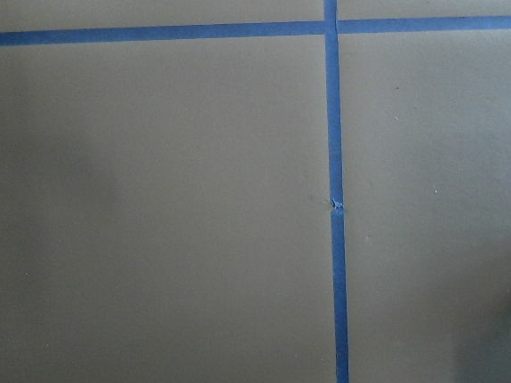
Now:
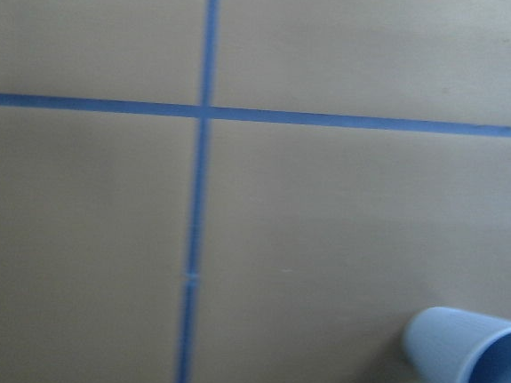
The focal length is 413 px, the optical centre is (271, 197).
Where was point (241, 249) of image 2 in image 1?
[386, 172]
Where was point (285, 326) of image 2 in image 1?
[439, 248]
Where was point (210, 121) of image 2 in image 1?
[337, 36]
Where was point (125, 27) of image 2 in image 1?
out of view
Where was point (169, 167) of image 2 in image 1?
[302, 92]
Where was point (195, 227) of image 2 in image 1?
[335, 153]
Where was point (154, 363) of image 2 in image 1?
[309, 296]
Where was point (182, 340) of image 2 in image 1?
[335, 271]
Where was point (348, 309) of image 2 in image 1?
[503, 224]
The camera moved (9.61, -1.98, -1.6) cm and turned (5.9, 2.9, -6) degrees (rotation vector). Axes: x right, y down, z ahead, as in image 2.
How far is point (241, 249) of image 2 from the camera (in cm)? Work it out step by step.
Same point in image 1: (386, 172)
Lens distortion: small
Without the rotation = (386, 172) rotated by (-5.9, -2.9, 6) degrees = (364, 225)
Disparity in x = 364 - 241 = 123 px
Pixels from centre = 364 - 271 = 93 px
Depth = (focal length × move right - pixels from centre × move ahead) / disparity = (413 × 9.61 - 93 × (-1.6)) / 123 = (3968.93 - (-148.8)) / 123 = 4117.73 / 123 = 33.5 cm
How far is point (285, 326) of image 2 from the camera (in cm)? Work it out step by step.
Same point in image 1: (439, 248)
Lens distortion: small
Without the rotation = (439, 248) rotated by (-5.9, -2.9, 6) degrees = (410, 307)
Disparity in x = 410 - 285 = 125 px
Pixels from centre = 410 - 271 = 139 px
Depth = (focal length × move right - pixels from centre × move ahead) / disparity = (413 × 9.61 - 139 × (-1.6)) / 125 = (3968.93 - (-222.4)) / 125 = 4191.33 / 125 = 33.5 cm
